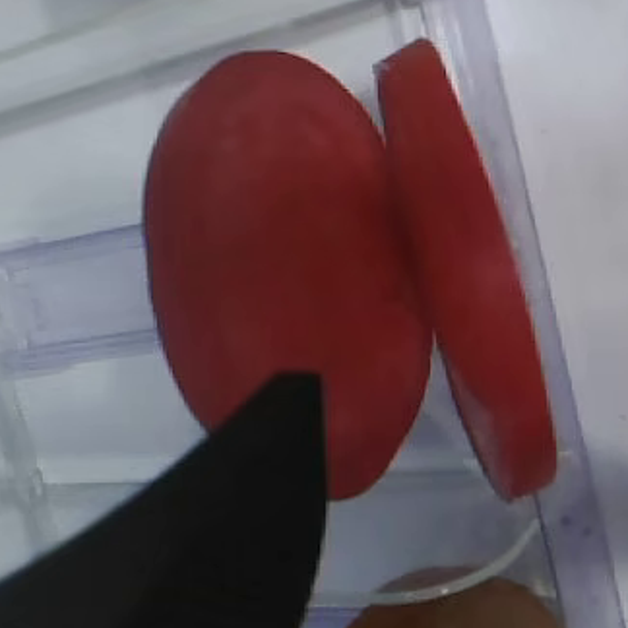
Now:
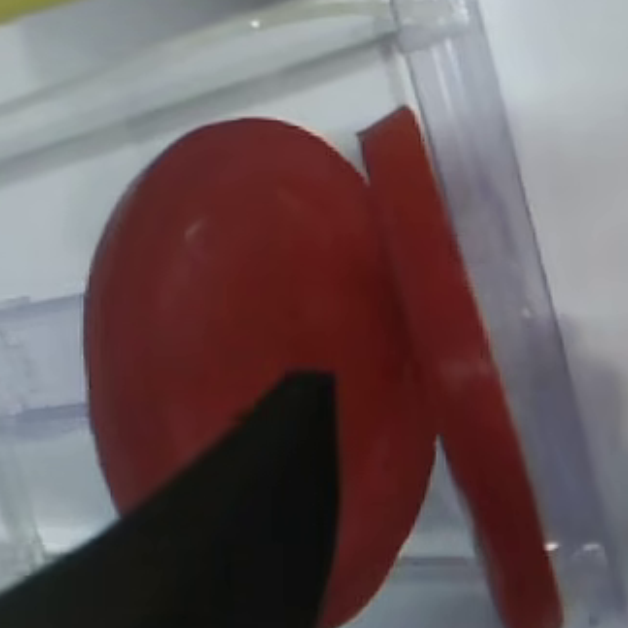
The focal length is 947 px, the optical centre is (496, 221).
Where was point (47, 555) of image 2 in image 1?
[47, 487]
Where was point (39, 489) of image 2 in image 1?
[42, 422]
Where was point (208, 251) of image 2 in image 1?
[243, 164]
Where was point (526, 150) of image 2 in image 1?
[516, 95]
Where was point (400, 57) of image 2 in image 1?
[403, 12]
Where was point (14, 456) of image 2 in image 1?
[18, 391]
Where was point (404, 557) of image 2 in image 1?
[394, 472]
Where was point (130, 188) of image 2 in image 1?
[178, 105]
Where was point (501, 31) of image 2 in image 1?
out of view
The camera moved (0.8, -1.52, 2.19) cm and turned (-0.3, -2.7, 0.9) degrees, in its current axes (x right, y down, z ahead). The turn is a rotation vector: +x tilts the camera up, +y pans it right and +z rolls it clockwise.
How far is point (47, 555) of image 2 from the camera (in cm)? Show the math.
Same point in image 1: (47, 487)
Lens distortion: small
With the camera's turn undone = (47, 487) rotated by (0.3, 2.7, -0.9) degrees = (105, 483)
Disparity in y = 483 - 555 = -72 px
Pixels from centre = 483 - 221 = 262 px
Depth = (focal length · move down - pixels from centre · move ahead) / disparity = (947 · (-1.52) - 262 · 2.19) / (-72) = (-1439.44 - 573.78) / (-72) = -2013.22 / (-72) = 28.0 cm
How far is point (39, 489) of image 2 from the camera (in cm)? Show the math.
Same point in image 1: (42, 422)
Lens distortion: small
With the camera's turn undone = (42, 422) rotated by (0.3, 2.7, -0.9) degrees = (99, 419)
Disparity in y = 419 - 489 = -70 px
Pixels from centre = 419 - 221 = 198 px
Depth = (focal length · move down - pixels from centre · move ahead) / disparity = (947 · (-1.52) - 198 · 2.19) / (-70) = (-1439.44 - 433.62) / (-70) = -1873.06 / (-70) = 26.8 cm
